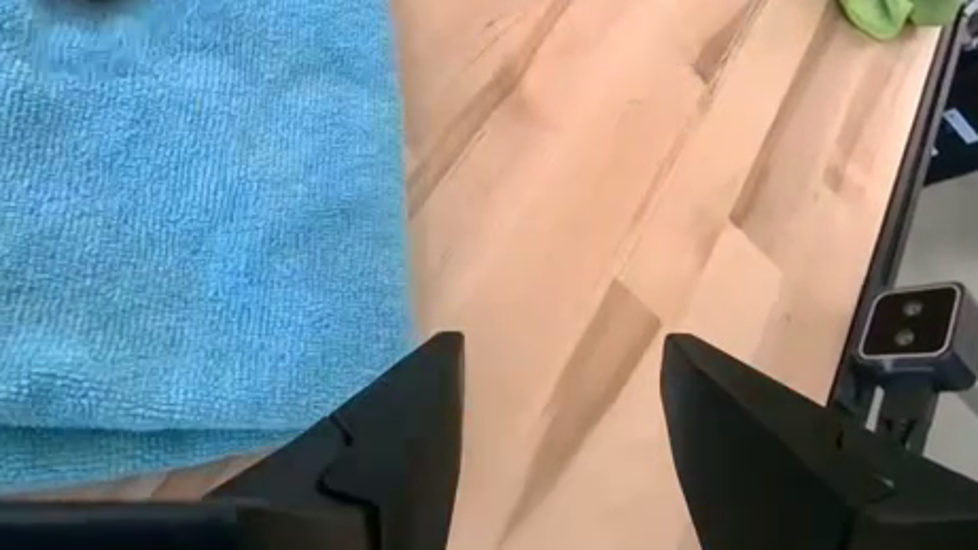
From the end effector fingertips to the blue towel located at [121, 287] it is 14.9 cm.
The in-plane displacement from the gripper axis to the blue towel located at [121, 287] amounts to 12.2 cm to the left and 2.2 cm down.
